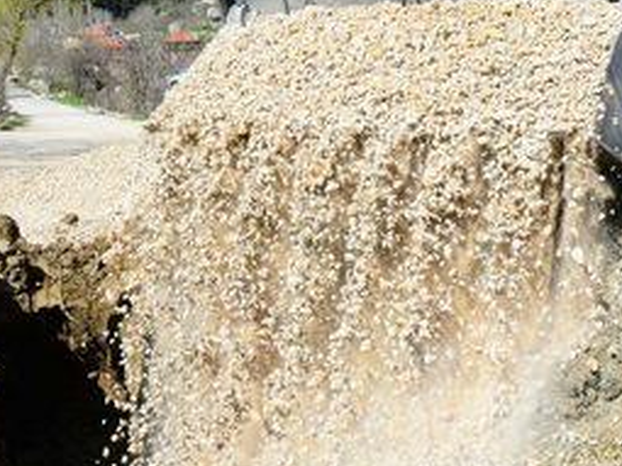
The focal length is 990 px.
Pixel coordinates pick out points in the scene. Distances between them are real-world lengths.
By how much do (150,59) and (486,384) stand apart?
943 inches

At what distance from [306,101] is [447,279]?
3.72ft

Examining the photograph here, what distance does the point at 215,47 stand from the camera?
230 inches

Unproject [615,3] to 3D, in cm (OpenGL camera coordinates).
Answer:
(146, 109, -471)

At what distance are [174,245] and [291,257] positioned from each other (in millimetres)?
786

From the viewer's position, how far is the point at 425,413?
15.4 feet

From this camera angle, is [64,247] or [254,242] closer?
[254,242]

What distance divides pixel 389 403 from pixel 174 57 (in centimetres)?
2414

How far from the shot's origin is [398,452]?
4.73 meters

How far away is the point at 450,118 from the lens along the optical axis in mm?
4497

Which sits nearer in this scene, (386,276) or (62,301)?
(386,276)

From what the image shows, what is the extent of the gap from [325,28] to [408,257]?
1.48 m

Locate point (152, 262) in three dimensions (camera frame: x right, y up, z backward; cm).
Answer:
(-85, -16, -548)

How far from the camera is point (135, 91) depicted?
25442 millimetres

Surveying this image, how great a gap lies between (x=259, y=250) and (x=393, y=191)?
839 millimetres

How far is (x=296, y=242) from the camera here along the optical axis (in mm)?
4862

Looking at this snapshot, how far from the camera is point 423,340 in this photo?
467 centimetres

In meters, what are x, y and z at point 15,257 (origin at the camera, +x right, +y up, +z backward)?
(-1.99, -0.17, -6.91)

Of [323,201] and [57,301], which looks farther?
[57,301]

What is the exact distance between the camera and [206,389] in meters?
5.40

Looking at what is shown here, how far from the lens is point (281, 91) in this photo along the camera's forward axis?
16.7 ft
